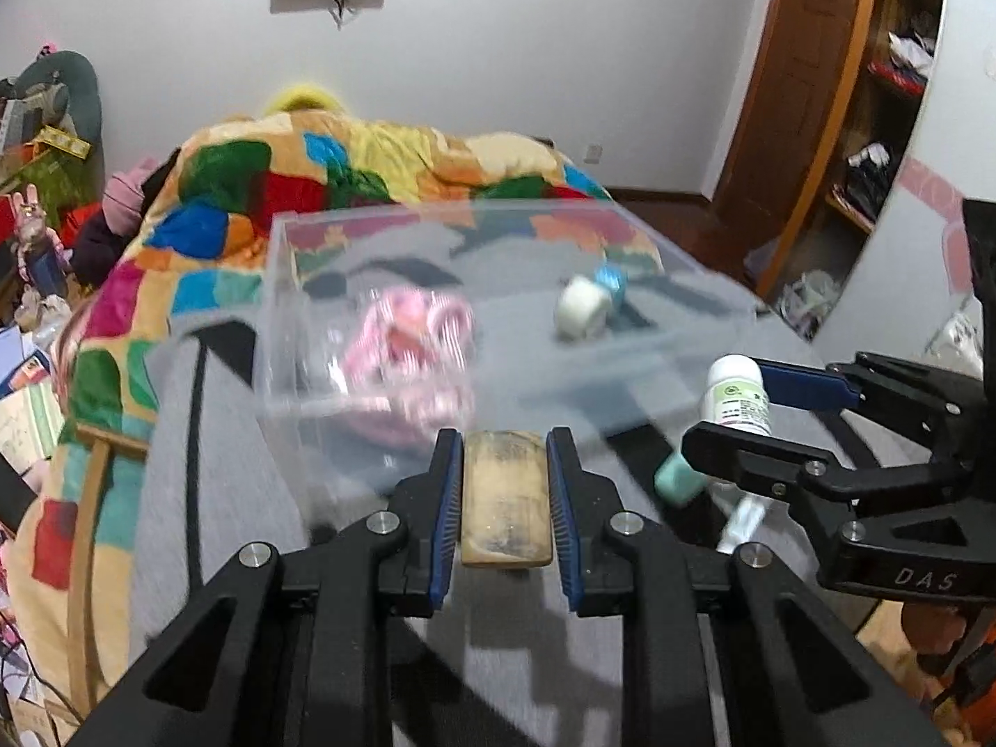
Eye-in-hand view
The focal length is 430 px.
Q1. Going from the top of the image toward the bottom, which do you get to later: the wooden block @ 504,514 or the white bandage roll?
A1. the wooden block

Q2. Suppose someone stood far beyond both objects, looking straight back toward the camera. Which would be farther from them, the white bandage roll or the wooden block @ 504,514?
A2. the wooden block

